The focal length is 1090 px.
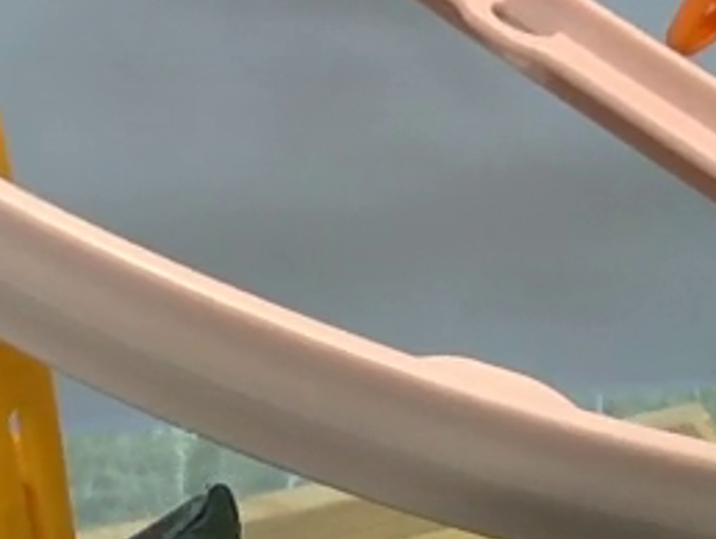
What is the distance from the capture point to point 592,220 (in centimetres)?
63.8

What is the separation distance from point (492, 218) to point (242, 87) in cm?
16.6

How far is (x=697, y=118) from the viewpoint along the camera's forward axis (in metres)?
0.162

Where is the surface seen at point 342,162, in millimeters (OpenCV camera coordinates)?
(-6, -53, 568)

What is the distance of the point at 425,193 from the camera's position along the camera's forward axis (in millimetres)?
595

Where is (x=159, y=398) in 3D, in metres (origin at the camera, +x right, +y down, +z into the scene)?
(-0.018, 0.012, 0.099)

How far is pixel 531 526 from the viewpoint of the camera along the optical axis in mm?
96

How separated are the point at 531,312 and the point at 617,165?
111 millimetres

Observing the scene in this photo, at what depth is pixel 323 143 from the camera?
558mm

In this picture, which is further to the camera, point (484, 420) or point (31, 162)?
point (31, 162)

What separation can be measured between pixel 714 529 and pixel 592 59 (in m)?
0.095

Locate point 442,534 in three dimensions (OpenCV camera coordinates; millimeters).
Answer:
(48, 150, 603)

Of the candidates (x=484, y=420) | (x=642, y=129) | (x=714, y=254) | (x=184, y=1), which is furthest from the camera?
(x=714, y=254)

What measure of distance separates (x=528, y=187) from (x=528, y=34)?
1.435 feet

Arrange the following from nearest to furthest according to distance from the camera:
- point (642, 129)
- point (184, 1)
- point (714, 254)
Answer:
point (642, 129) < point (184, 1) < point (714, 254)

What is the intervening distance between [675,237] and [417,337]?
172mm

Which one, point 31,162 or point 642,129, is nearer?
point 642,129

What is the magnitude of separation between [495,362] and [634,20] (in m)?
0.233

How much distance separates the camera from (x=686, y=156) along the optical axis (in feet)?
0.518

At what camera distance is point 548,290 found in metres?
0.665

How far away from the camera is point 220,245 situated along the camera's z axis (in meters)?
0.581

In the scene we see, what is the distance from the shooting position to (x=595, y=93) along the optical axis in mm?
167

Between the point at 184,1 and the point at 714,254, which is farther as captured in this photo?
the point at 714,254
